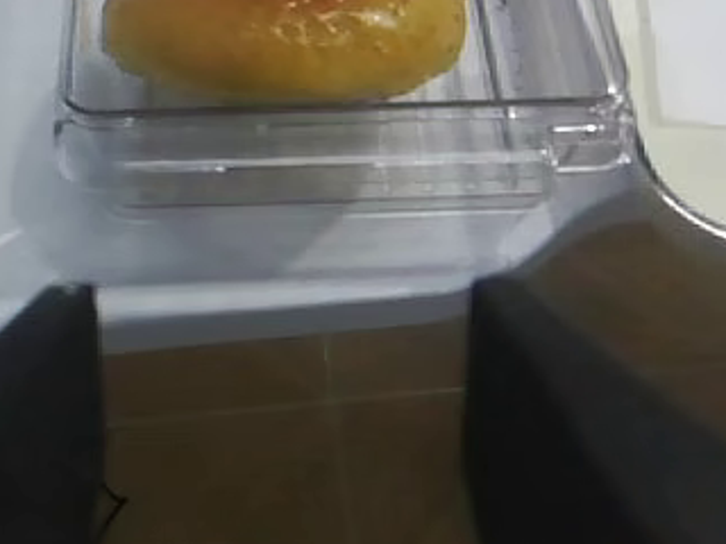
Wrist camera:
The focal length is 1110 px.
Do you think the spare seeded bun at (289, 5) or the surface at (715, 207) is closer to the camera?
spare seeded bun at (289, 5)
